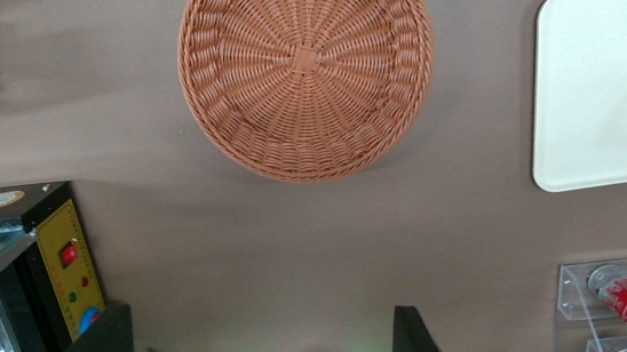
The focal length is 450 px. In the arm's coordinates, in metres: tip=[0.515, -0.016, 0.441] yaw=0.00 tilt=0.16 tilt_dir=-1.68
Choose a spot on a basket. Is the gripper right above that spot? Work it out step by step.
Basket: pixel (308, 39)
Where the gripper would land: (293, 105)
Error right in the picture ≈ 0.019 m
Error up in the picture ≈ 0.082 m
Picture right, in the arm's axes = (cos(yaw), sin(yaw)) = (cos(0.00), sin(0.00)) = (1.000, 0.000)
Picture up, in the arm's axes = (-sin(yaw), cos(yaw)) = (0.000, 1.000)
Move = error right × picture right + error up × picture up = 0.019 × (1.000, 0.000) + 0.082 × (0.000, 1.000) = (0.019, 0.082) m
New position = tip + move = (0.515, -0.016) + (0.019, 0.082) = (0.534, 0.066) m
Distance to move = √(0.019² + 0.082²) = 0.084 m
Lined up (within 0.02 m)? 0.084 ≥ 0.02, so no
